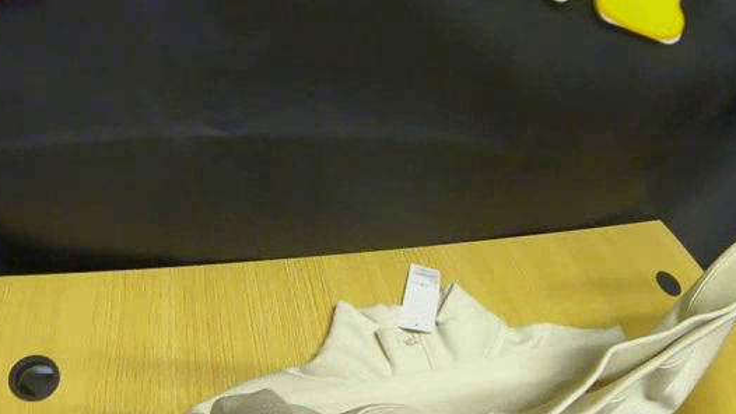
Check: the small white label at (423, 297) nearer than 95 centimeters to camera? Reply YES or NO.
Answer: YES
For this image, determine the depth of the black cloth wall at (237, 109). Use cm. Round it.
Answer: ~34 centimeters
Depth of the cream garment at (476, 402) from the viewer? Use cm. Round it.
Answer: ~36 centimeters
How long would a straight line from the cream garment at (476, 402) to pixel (447, 379) be? Use cm. Round it.
Answer: ~4 centimeters
Say whether pixel (475, 330) sits closer to the lens than pixel (151, 392) does. Reply YES or NO.
Answer: NO
